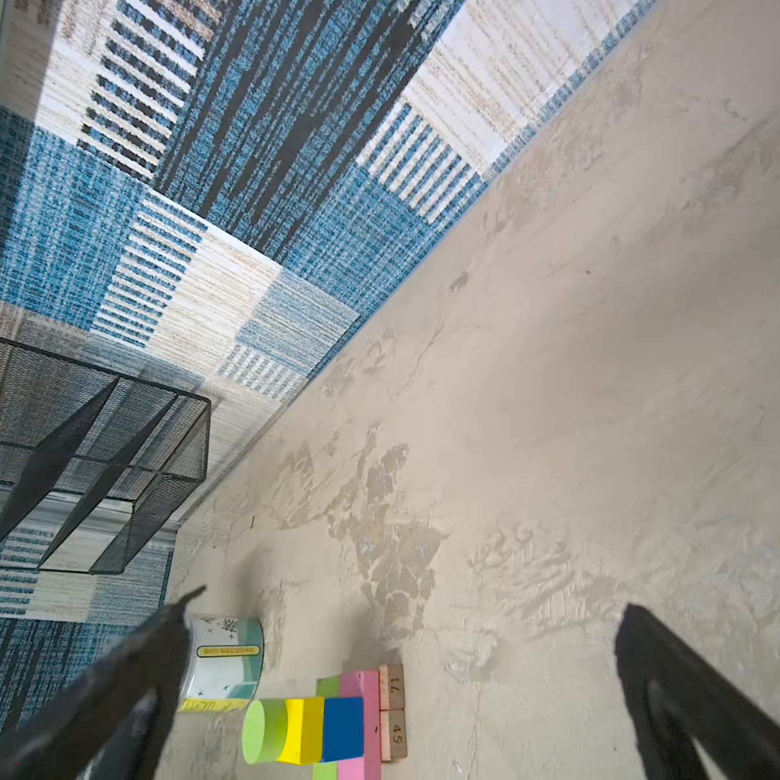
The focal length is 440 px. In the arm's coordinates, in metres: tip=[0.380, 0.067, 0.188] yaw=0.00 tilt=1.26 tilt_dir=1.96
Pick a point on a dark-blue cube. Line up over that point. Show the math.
Dark-blue cube: pixel (342, 710)
Spot straight below the gripper: (704, 669)
Error right in the image ~ -0.200 m
Error up in the image ~ -0.012 m
Image right, in the arm's axes = (cos(yaw), sin(yaw)) = (cos(0.00), sin(0.00)) = (1.000, 0.000)
Image up, in the arm's axes = (-sin(yaw), cos(yaw)) = (0.000, 1.000)
Move = error right * image right + error up * image up = -0.200 * (1.000, 0.000) + (-0.012) * (0.000, 1.000) = (-0.200, -0.012) m
Goal = tip + move = (0.380, 0.067) + (-0.200, -0.012) = (0.180, 0.055) m
Length of the move = sqrt((-0.200)**2 + (-0.012)**2) = 0.200 m
Already lined up (within 0.02 m)? 0.200 >= 0.02, so no
